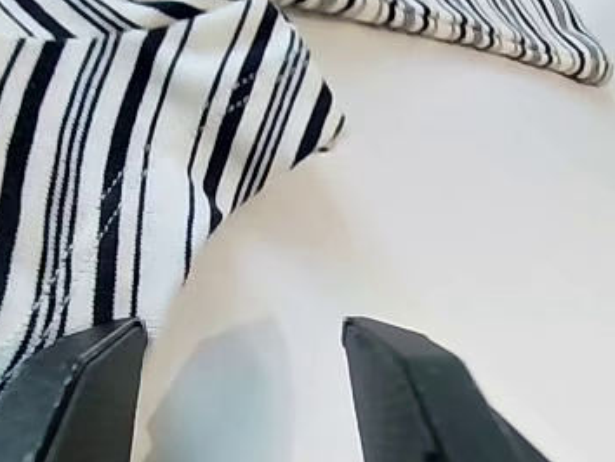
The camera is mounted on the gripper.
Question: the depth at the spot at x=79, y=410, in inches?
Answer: Its depth is about 2.5 inches.

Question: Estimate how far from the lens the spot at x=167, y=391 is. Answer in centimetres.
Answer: About 10.9 centimetres.

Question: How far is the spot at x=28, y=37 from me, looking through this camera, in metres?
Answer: 0.116 metres or so.

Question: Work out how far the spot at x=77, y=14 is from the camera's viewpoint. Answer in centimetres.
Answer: Around 12.8 centimetres.

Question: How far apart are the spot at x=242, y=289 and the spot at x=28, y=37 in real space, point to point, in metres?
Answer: Close to 0.073 metres.

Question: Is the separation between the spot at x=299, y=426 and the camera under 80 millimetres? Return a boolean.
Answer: False

